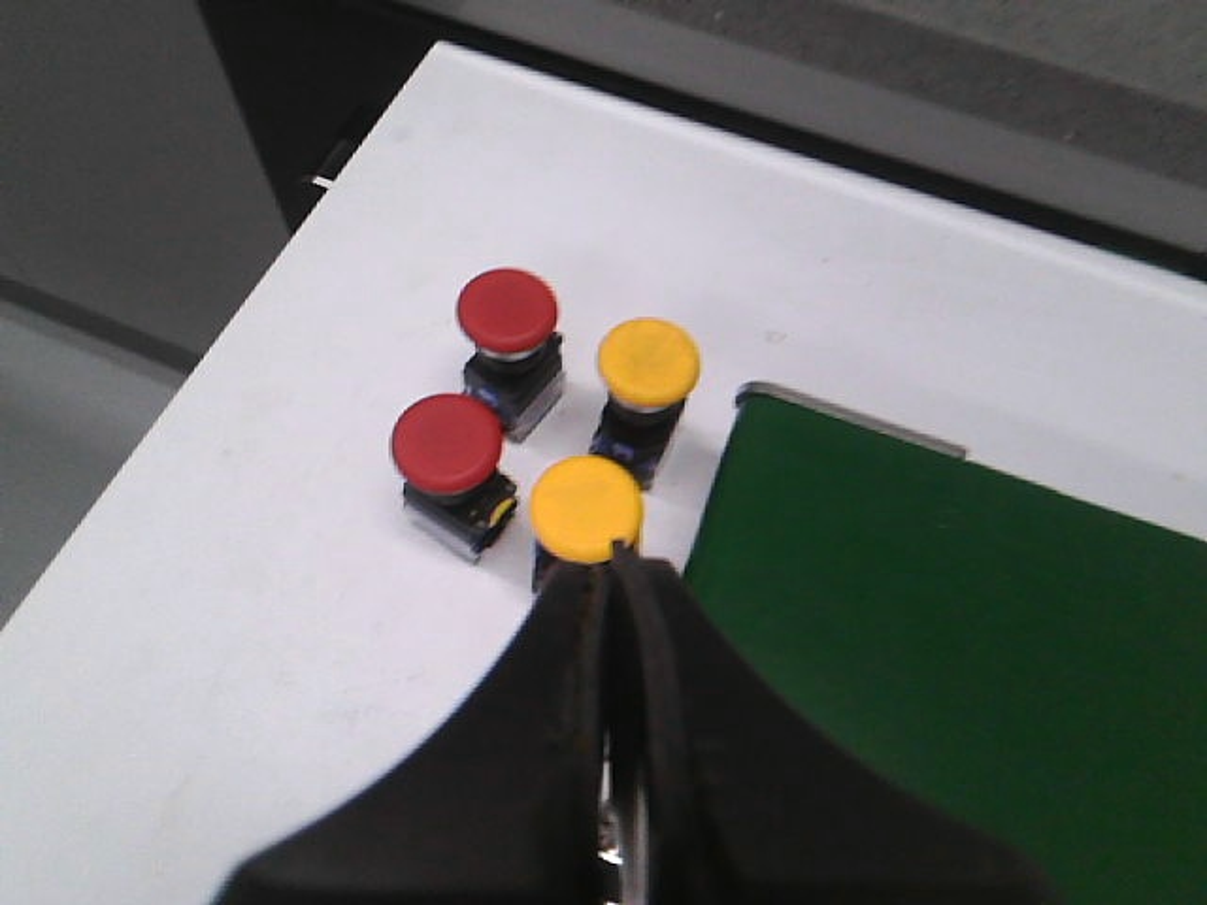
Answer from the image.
(1) How far should the jaws open to grab the red cap located at (446, 444)? Give it in mm.
Solution: 37
(2) Depth of the yellow button located at (585, 504) from the viewer? Give it in mm.
Solution: 303
